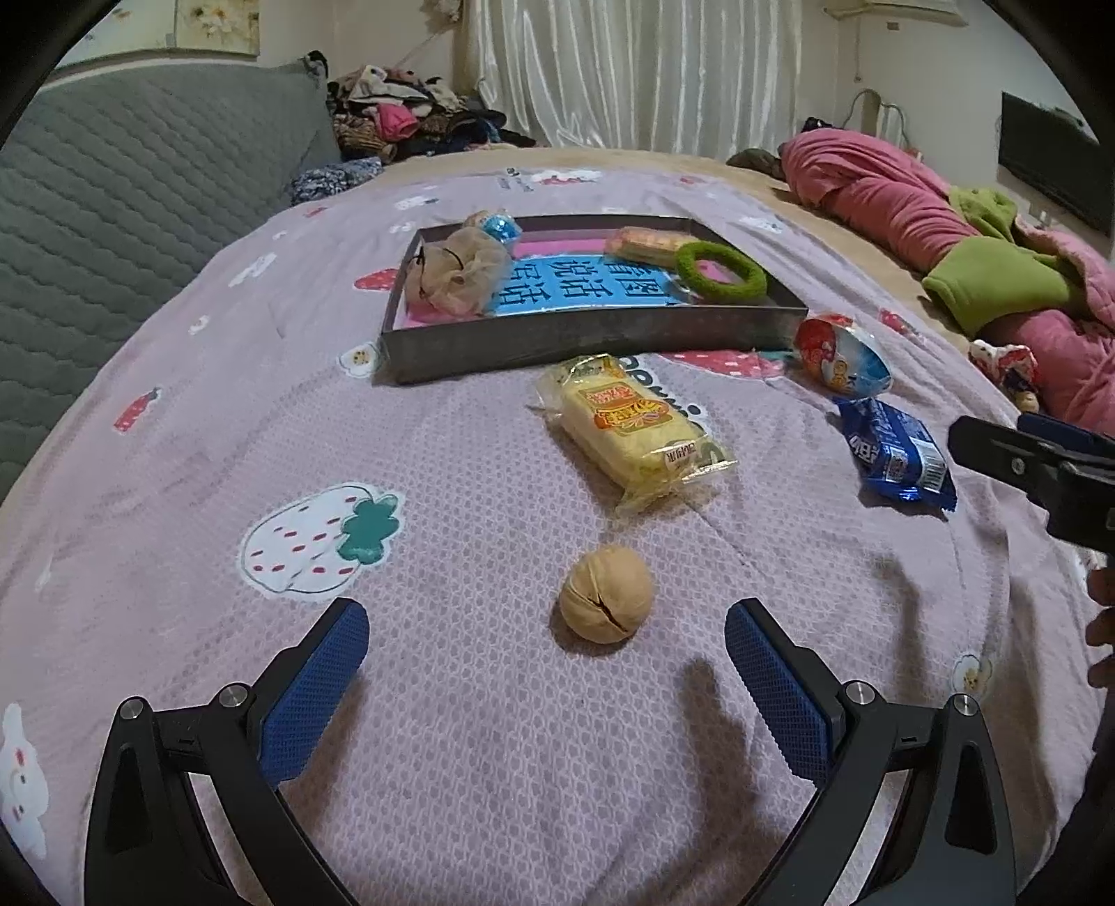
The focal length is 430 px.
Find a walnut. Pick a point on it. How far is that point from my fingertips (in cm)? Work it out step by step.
Where the fingertips would meet: pixel (550, 590), depth ~ 13.1 cm
Walnut: pixel (607, 603), depth ~ 12.9 cm
Forward = object depth - fingertip depth = 12.9 - 13.1 = -0.2 cm
Right of the fingertips ~ 1.8 cm
Down from the fingertips ~ 0.4 cm
Distance = sqrt(forward**2 + right**2 + down**2) = sqrt((-0.2)**2 + 1.8**2 + 0.4**2) = 1.9 cm
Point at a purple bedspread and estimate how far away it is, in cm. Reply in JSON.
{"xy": [210, 433], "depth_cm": 21.0}
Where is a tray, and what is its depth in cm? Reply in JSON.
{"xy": [593, 335], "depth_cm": 26.0}
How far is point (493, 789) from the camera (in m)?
0.103
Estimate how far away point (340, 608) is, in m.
0.102
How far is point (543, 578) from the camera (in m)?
0.155
